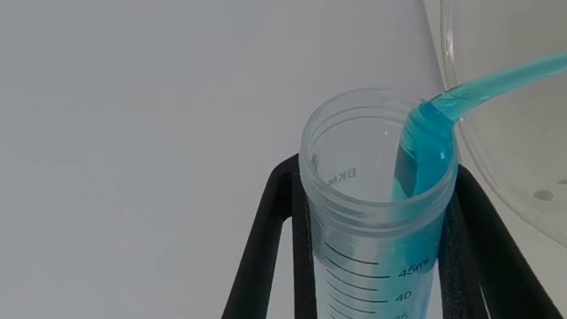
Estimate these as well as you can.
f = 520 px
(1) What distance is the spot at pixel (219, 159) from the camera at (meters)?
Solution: Approximately 0.359 m.
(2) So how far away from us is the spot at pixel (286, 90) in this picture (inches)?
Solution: Approximately 14.6 in.
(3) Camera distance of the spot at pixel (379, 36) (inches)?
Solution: Approximately 15.2 in.
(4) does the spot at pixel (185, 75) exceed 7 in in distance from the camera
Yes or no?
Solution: Yes.
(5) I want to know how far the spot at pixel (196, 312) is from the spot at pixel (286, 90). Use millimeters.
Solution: Approximately 162 mm.
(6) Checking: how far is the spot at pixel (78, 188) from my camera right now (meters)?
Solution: Approximately 0.349 m.
